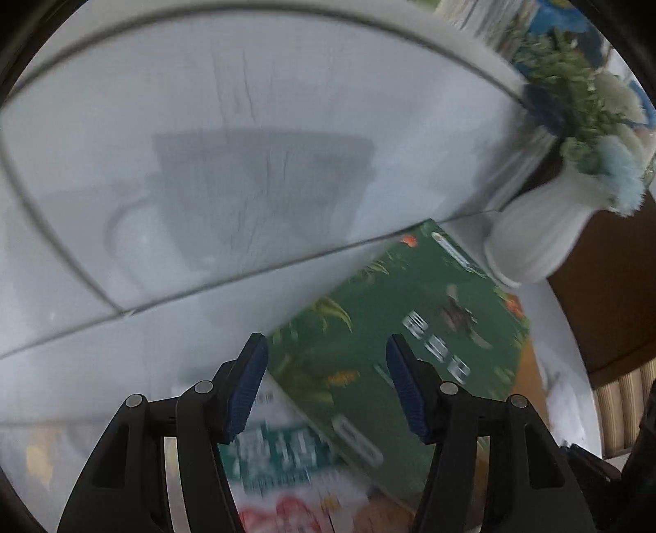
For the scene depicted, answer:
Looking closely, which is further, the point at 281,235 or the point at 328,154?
the point at 281,235

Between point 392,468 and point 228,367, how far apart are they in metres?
0.11

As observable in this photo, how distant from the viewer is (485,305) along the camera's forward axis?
194 mm

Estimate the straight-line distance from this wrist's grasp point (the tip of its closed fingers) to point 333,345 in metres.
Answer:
0.02

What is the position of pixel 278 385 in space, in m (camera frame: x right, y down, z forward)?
(-0.026, 0.062, 0.128)

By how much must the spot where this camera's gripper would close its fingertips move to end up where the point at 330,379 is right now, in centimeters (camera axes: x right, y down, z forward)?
(0.3, 2.6, 0.5)

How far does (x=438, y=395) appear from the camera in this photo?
0.07 meters

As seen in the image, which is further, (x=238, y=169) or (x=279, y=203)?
(x=279, y=203)

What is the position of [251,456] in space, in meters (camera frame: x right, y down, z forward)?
(-0.041, 0.102, 0.108)

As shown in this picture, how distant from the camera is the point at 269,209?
0.457ft

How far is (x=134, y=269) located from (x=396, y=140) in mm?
176

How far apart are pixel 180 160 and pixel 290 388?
126mm

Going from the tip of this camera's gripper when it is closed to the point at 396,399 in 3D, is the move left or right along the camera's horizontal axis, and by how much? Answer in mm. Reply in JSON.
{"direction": "right", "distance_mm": 43}

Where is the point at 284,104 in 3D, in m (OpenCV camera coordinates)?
(-0.017, -0.070, 0.087)

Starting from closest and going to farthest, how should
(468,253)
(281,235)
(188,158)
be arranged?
1. (188,158)
2. (281,235)
3. (468,253)

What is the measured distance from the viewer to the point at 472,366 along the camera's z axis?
156 mm

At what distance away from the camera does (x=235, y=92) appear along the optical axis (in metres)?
0.07

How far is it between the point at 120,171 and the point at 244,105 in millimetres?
59

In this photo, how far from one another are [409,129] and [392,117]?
0.02m

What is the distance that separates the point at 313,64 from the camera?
0.07 m

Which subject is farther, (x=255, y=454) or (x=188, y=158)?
(x=255, y=454)

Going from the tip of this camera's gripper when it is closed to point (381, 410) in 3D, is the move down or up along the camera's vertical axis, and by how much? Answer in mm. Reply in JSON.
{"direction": "down", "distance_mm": 46}

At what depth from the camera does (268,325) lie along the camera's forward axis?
160mm

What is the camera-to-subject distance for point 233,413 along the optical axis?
2.65 inches

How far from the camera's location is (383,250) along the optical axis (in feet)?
0.71

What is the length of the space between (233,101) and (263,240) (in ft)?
0.32

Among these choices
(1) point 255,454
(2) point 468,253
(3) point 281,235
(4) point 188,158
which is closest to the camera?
(4) point 188,158
